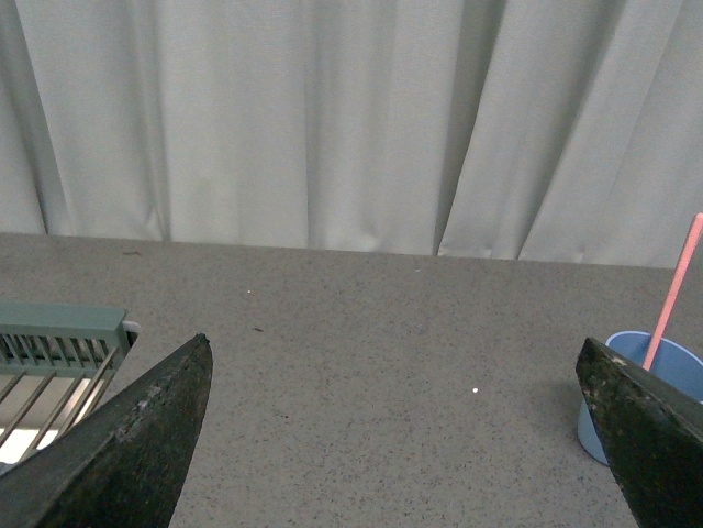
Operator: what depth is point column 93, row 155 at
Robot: 587 millimetres
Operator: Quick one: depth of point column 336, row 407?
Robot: 422 millimetres
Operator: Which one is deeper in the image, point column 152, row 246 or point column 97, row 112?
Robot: point column 152, row 246
